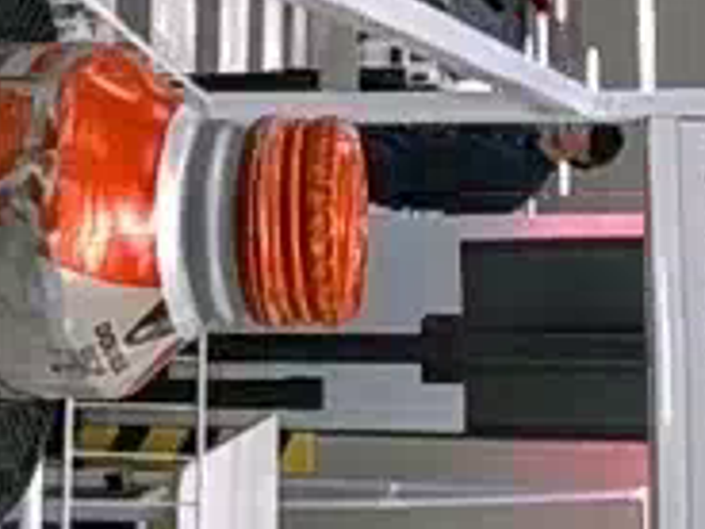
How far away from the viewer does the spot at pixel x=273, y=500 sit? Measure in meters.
I'd say 1.627 meters.
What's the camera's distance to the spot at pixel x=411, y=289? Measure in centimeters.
207.4 centimeters.
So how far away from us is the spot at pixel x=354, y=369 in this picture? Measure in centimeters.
Looks like 210.0 centimeters.
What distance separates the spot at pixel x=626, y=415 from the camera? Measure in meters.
About 1.363 meters.
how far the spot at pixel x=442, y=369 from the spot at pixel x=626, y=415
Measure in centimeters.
I get 31.3 centimeters.
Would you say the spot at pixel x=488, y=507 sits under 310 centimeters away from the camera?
yes
